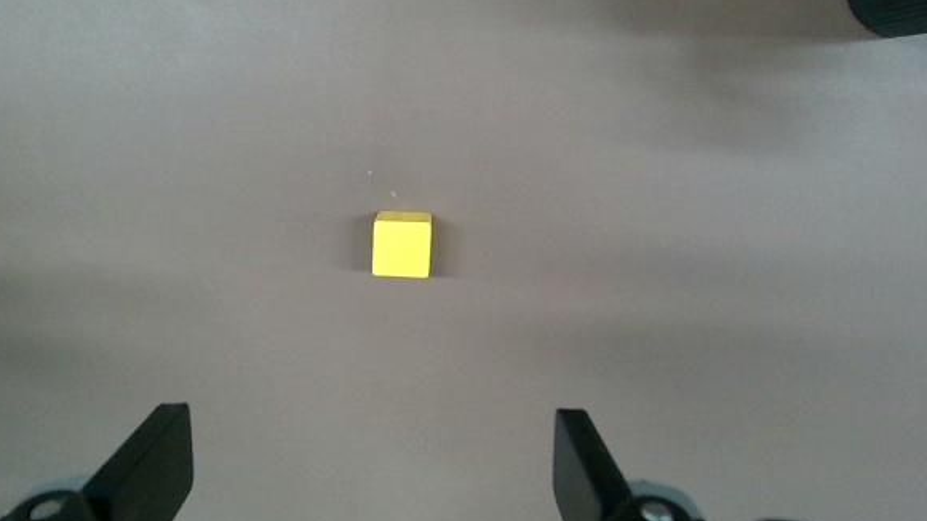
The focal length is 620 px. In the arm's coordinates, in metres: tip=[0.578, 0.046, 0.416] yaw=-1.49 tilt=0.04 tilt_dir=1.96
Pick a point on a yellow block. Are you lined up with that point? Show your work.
Yellow block: at (403, 235)
Where the gripper would land: (420, 205)
Offset right in the image ≈ -0.012 m
Offset up in the image ≈ -0.018 m
Image right, in the arm's axes = (cos(yaw), sin(yaw)) = (cos(-1.49), sin(-1.49)) = (0.081, -0.997)
Image up, in the arm's axes = (-sin(yaw), cos(yaw)) = (0.997, 0.081)
Move = offset right * image right + offset up * image up = -0.012 * (0.081, -0.997) + (-0.018) * (0.997, 0.081) = (-0.019, 0.011) m
New position = tip + move = (0.578, 0.046) + (-0.019, 0.011) = (0.559, 0.057) m
Length of the move = sqrt((-0.019)^2 + 0.011^2) = 0.022 m
Lined up (within 0.02 m)? 0.022 >= 0.02, so no
